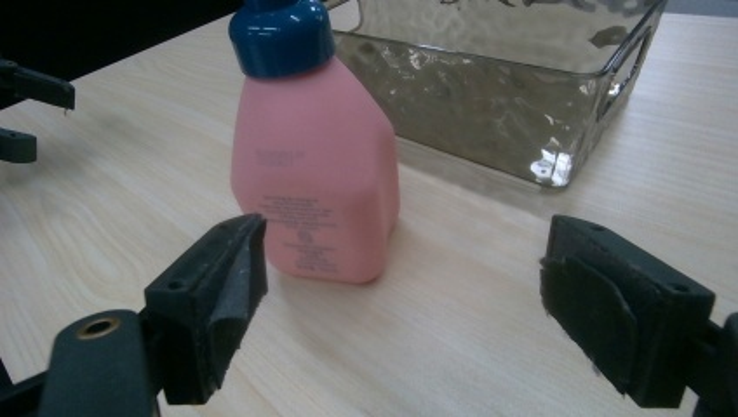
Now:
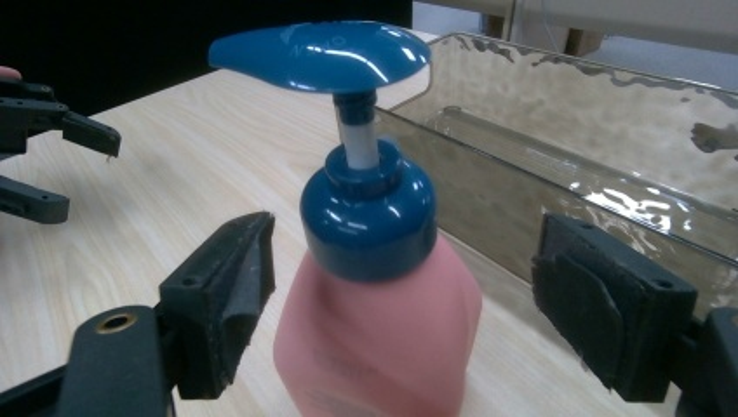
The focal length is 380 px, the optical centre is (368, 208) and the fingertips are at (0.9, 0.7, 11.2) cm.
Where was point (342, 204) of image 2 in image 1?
[259, 17]
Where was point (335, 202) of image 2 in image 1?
[255, 17]
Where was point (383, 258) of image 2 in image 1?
[293, 53]
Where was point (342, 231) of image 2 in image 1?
[261, 35]
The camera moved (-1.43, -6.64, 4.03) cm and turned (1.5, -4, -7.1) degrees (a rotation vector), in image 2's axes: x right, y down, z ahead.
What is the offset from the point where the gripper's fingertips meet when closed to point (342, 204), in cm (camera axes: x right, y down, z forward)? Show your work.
Same point in image 1: (259, 17)
Lens distortion: small
With the camera's turn undone = (259, 17) rotated by (-1.5, 4, 7.1) degrees = (311, 22)
Shift in y = 22 − 204 = -182 px
Pixels from centre = 22 − 208 = -186 px
Depth = (focal length × move down − pixels from centre × move ahead) ÷ shift = (380 × (-6.64) − (-186) × 4.03) ÷ (-182) = (-2523.2 − (-749.58)) ÷ (-182) = -1773.62 ÷ (-182) = 9.7 cm
Right of the camera = (x − centre x) × depth ÷ focal length = (342 − 368) × 9.7 ÷ 380 = -0.7 cm
Down from the camera = (y − centre y) × depth ÷ focal length = (204 − 208) × 9.7 ÷ 380 = -0.1 cm
Offset = (right, down, depth) − fingertips = (-0.7, -0.1, 9.7) − (0.9, 0.7, 11.2) = (-1.6, -0.8, -1.5) cm
Would the fingertips close on that exact spot? maybe
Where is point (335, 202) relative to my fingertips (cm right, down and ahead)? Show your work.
Same point in image 1: (255, 17)
Lens distortion: small
With the camera's turn undone = (255, 17) rotated by (-1.5, 4, 7.1) degrees = (307, 22)
Shift in y = 22 − 202 = -180 px
Pixels from centre = 22 − 208 = -186 px
Depth = (focal length × move down − pixels from centre × move ahead) ÷ shift = (380 × (-6.64) − (-186) × 4.03) ÷ (-180) = (-2523.2 − (-749.58)) ÷ (-180) = -1773.62 ÷ (-180) = 9.9 cm
Right of the camera = (x − centre x) × depth ÷ focal length = (335 − 368) × 9.9 ÷ 380 = -0.9 cm
Down from the camera = (y − centre y) × depth ÷ focal length = (202 − 208) × 9.9 ÷ 380 = -0.2 cm
Offset = (right, down, depth) − fingertips = (-0.9, -0.2, 9.9) − (0.9, 0.7, 11.2) = (-1.8, -0.9, -1.3) cm
Would the fingertips close on that exact spot? maybe
